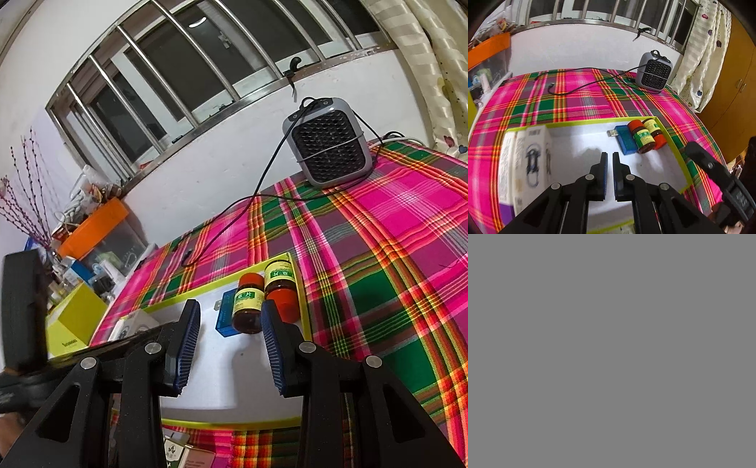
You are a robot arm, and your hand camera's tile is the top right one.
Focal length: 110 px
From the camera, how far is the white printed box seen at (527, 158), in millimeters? 96 mm
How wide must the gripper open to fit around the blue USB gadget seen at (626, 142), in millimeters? 26 mm
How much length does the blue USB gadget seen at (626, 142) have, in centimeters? 5.4 cm
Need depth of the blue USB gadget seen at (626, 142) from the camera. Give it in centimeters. 17.7 cm
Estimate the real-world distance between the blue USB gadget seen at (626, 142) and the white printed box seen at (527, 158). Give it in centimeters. 14.6 cm
